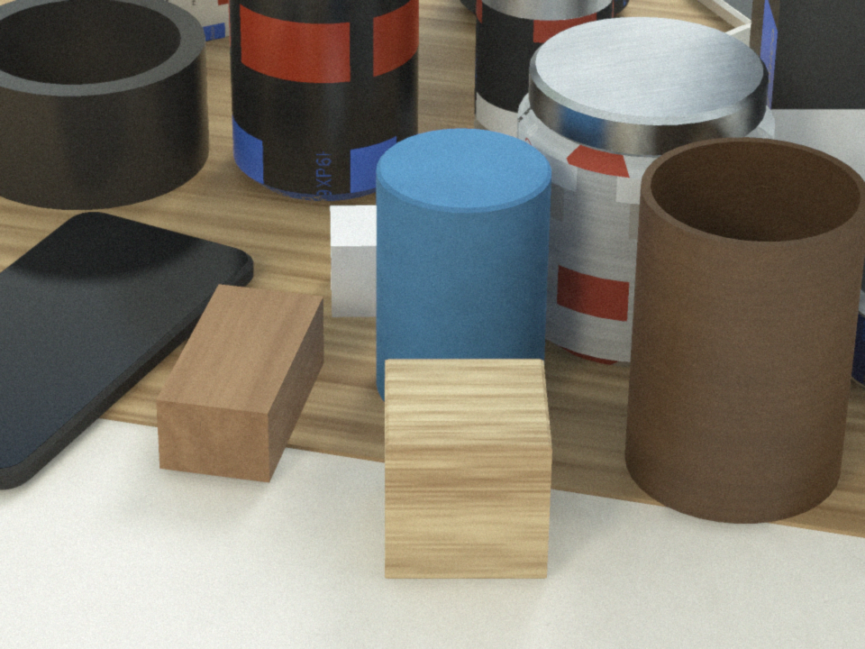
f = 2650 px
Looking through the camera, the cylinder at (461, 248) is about 83.7 cm away.
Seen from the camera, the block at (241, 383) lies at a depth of 84.8 cm.
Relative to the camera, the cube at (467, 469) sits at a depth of 78.5 cm.
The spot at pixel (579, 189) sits 87.3 cm from the camera.
